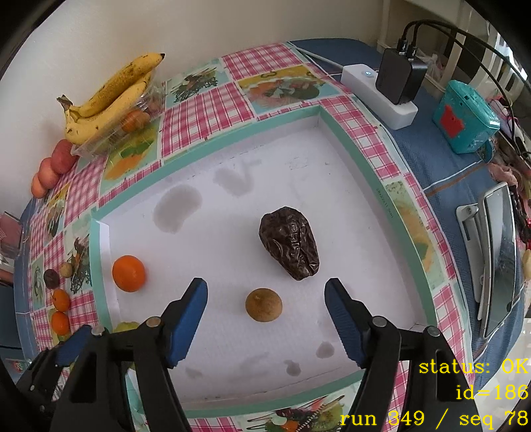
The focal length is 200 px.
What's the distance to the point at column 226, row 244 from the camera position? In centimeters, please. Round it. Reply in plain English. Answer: Roughly 18 cm from the viewpoint.
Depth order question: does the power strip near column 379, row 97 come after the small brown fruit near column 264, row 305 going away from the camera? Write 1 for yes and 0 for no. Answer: 1
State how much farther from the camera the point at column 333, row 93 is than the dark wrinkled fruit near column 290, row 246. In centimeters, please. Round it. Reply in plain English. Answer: Looks like 7 cm.
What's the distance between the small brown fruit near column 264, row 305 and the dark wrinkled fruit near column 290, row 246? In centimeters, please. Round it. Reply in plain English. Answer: That's roughly 5 cm.
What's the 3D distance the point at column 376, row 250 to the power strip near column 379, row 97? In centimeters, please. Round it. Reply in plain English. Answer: The distance is about 19 cm.
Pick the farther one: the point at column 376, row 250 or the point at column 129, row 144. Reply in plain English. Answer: It's the point at column 129, row 144.
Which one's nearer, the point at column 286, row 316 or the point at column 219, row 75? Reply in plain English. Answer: Looks like the point at column 286, row 316.
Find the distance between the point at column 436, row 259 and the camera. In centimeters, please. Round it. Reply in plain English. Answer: 15 cm.
